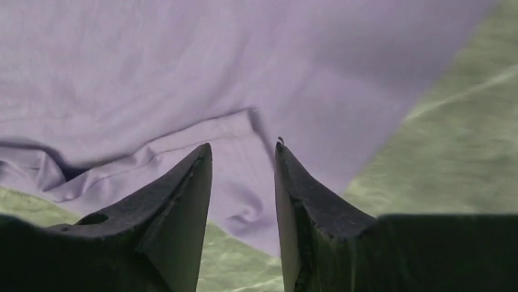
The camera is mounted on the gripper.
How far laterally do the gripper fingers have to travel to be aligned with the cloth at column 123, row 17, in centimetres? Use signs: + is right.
-7.1
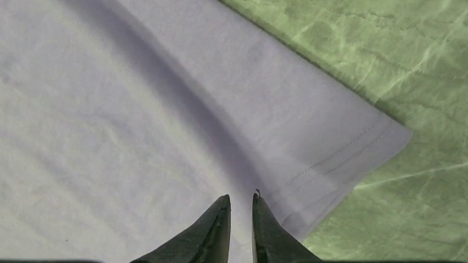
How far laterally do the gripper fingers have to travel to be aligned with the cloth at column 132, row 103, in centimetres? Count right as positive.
-6.2
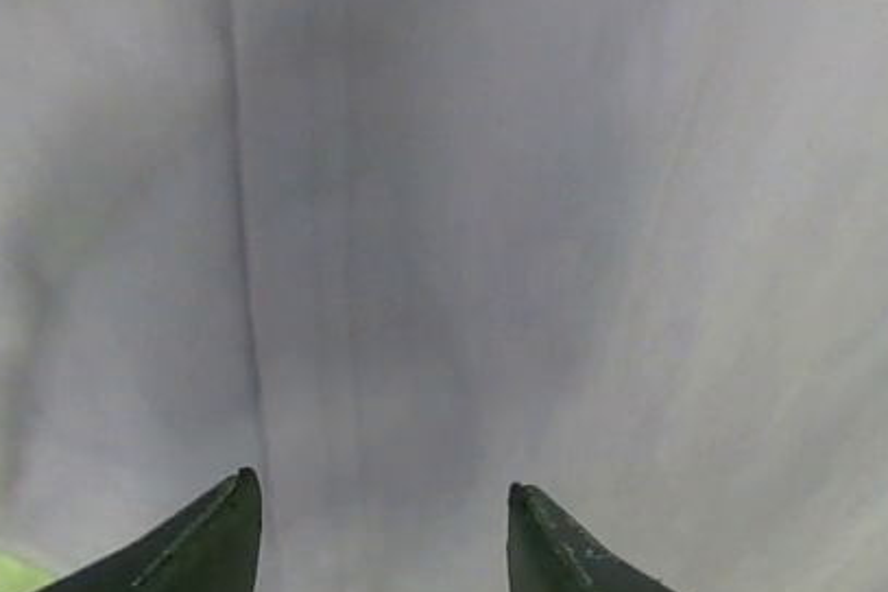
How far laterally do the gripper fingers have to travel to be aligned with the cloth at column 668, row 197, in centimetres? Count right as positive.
+5.7
